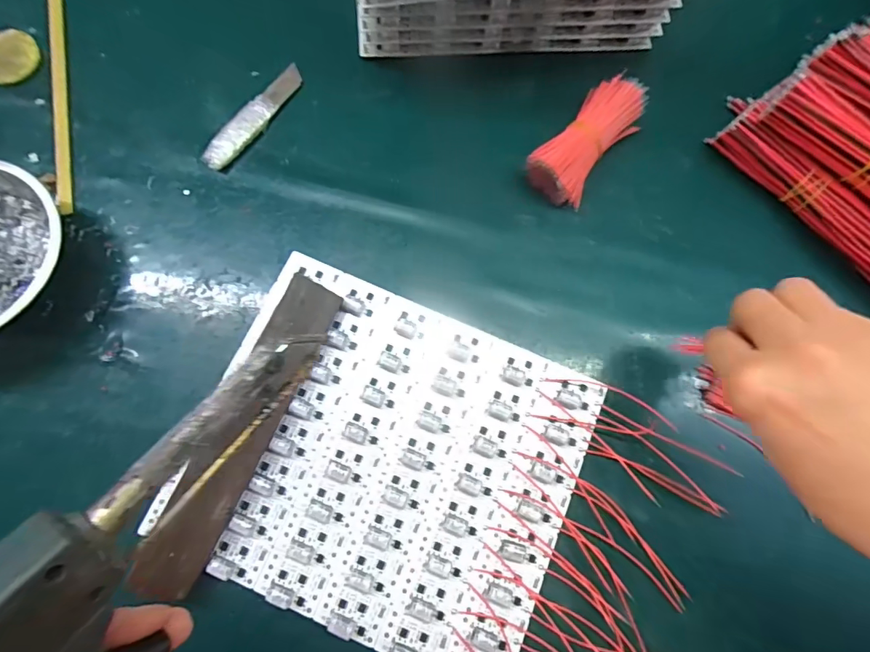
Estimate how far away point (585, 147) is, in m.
0.33
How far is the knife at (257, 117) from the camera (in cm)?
35.2
